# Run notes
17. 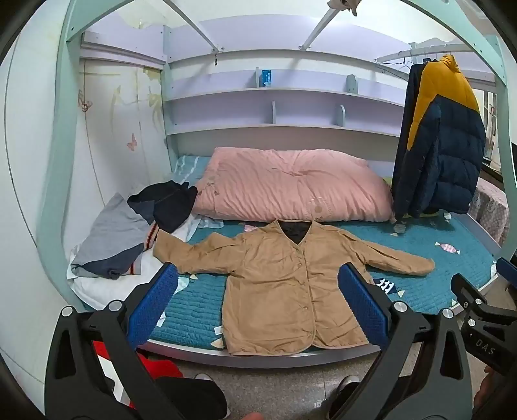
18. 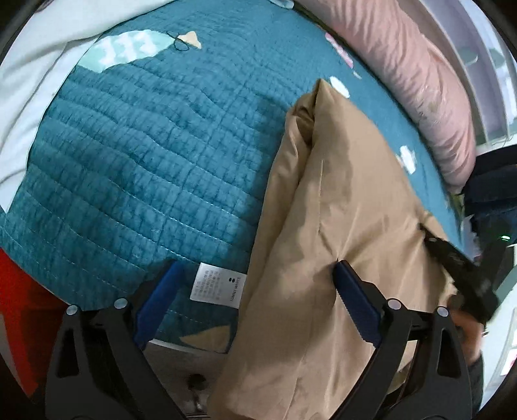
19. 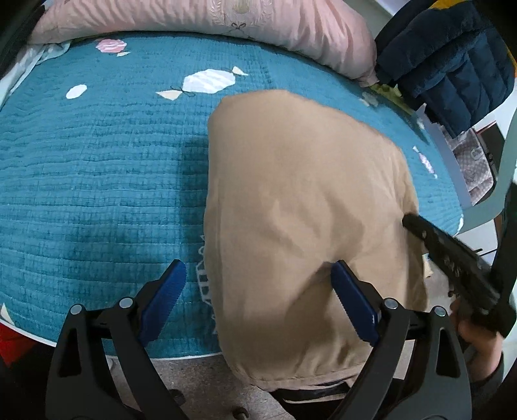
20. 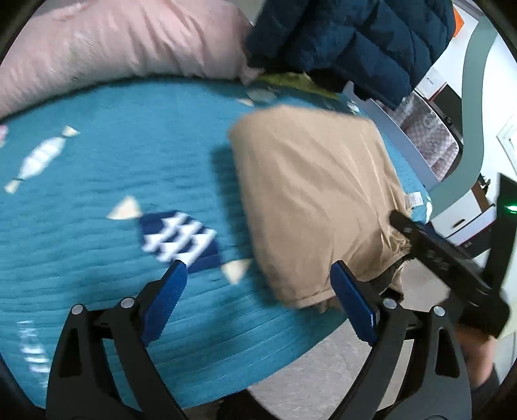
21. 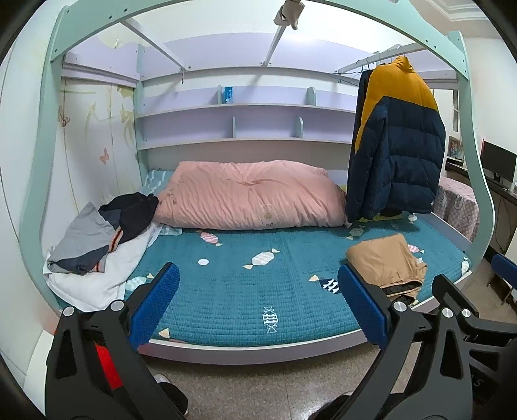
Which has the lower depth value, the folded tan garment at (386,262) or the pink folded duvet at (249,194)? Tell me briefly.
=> Closer: the folded tan garment
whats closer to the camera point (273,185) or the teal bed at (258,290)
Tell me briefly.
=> the teal bed at (258,290)
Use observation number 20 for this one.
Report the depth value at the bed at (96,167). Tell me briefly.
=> Roughly 19.7cm.
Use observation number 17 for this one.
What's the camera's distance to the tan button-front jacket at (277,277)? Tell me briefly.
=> 59.5cm.
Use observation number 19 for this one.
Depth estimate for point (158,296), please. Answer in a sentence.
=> It's 7.8cm away.
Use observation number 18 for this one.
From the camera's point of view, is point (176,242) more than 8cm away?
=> Yes.
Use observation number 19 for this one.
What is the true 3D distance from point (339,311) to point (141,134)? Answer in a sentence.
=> I'd say 26.5cm.
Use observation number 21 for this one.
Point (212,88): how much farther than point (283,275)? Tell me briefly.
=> Around 51.5cm deeper.
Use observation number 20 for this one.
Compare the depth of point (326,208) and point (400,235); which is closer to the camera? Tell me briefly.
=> Should be point (326,208).
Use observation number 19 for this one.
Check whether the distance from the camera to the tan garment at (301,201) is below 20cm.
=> Yes.
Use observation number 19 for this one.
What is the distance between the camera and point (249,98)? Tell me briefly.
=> Depth: 14.1cm.
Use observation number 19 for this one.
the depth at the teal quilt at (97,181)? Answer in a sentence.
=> I'd say 15.8cm.
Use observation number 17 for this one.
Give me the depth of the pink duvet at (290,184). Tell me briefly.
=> Maybe 85.9cm.
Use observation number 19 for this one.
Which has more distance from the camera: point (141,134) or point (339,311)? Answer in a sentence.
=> That's point (141,134).
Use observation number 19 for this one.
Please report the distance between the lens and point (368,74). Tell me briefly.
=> 41.0cm, roughly.
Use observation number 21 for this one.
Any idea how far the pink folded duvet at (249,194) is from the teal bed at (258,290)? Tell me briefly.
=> Approximately 46.3cm.
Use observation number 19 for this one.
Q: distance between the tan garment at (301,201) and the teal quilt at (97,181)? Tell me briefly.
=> approx 20.5cm
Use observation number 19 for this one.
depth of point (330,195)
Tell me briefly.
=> Estimated at 13.2cm.
